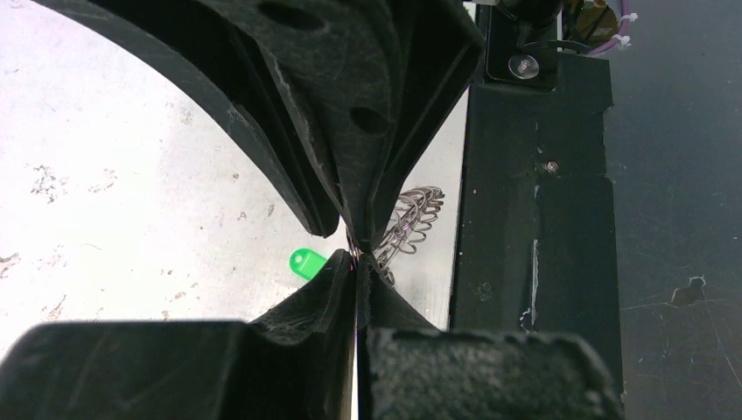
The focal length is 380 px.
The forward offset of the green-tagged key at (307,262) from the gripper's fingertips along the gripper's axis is 8.0 cm.
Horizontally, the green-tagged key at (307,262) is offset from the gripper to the left.
